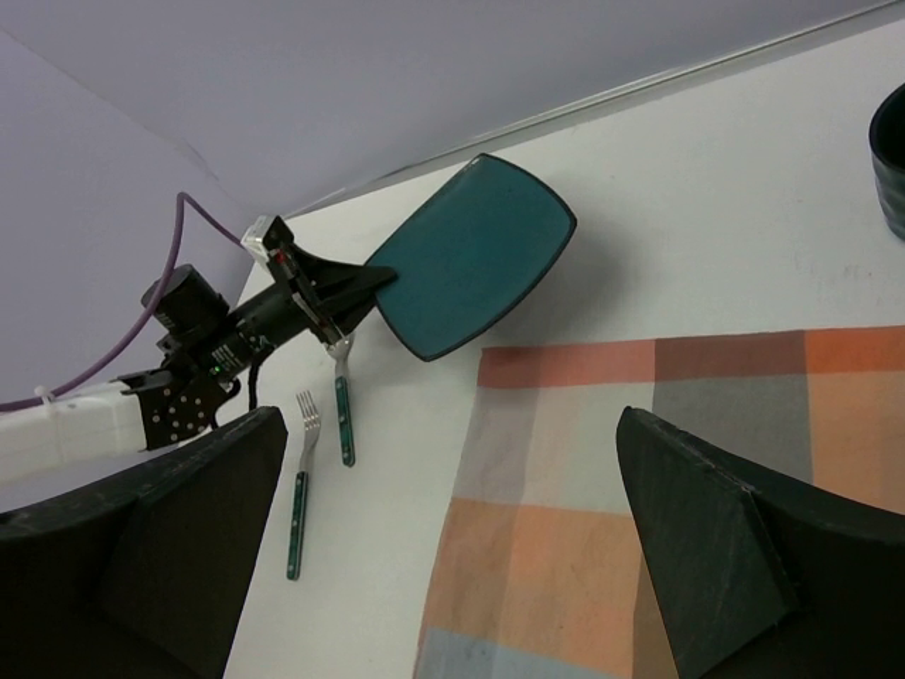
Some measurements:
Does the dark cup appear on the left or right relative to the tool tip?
The dark cup is positioned to the gripper's right.
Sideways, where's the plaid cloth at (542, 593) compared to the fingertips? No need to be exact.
Centering the tool tip on the plaid cloth calls for a sideways translation of 7 cm right.
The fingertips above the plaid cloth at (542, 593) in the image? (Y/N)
Y.
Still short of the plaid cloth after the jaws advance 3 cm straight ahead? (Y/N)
Y
